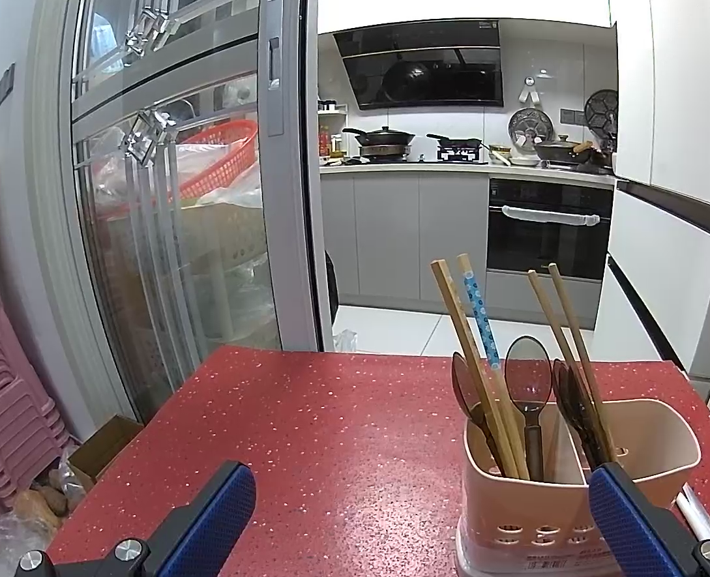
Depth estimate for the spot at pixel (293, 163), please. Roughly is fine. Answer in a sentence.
I'd say 22 inches.
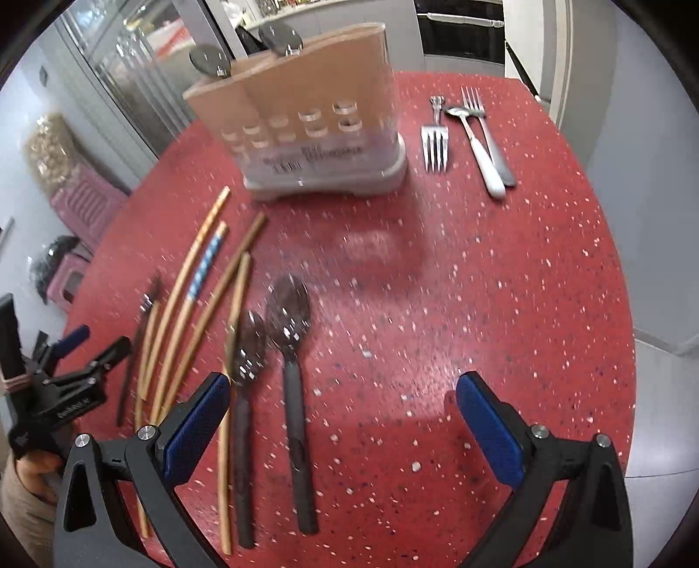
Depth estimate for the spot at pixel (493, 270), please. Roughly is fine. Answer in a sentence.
I'd say 6 inches.
